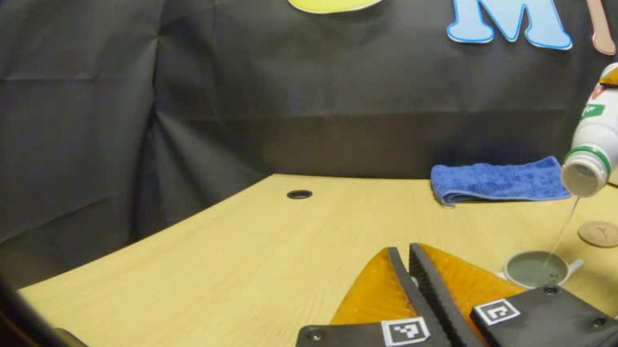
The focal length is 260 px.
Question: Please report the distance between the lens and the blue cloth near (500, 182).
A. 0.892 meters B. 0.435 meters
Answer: B

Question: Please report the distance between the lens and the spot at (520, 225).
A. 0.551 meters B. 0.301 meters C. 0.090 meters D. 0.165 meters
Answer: B

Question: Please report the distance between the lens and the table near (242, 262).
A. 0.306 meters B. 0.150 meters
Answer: A

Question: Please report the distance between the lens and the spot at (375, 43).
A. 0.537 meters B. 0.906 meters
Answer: A

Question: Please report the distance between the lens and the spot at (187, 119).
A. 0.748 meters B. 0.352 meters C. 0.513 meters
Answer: A

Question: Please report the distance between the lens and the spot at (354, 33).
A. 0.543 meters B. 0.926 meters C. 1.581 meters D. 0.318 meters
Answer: A

